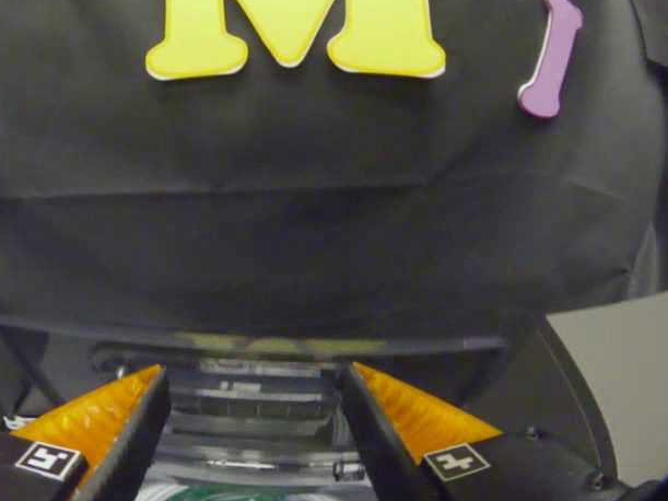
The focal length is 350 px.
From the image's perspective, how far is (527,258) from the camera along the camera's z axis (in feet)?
2.286

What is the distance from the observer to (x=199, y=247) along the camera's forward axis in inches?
19.71

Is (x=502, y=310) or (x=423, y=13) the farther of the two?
(x=502, y=310)

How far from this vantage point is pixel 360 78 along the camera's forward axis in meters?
0.390

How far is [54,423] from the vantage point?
71mm

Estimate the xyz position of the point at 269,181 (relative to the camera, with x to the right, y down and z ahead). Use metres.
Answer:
(-0.084, -0.106, 0.456)

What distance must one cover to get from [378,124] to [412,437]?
0.429m

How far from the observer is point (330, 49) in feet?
1.151

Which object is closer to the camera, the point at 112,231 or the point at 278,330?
the point at 112,231

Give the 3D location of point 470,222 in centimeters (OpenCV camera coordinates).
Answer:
(24.6, -5.3, 59.4)

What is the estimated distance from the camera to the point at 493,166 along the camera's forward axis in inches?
20.85

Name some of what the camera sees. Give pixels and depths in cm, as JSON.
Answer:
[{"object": "dark cloth wall", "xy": [254, 198], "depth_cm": 46.9}, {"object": "raised lid", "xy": [254, 346], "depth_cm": 18.2}]

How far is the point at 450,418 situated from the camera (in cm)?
10.4

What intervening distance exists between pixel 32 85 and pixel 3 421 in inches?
45.80

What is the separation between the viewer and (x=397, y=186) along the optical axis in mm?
510

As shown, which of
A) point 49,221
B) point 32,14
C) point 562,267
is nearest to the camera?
point 32,14

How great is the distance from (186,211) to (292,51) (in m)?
0.284

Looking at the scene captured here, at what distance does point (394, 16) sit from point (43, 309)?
83.3 centimetres
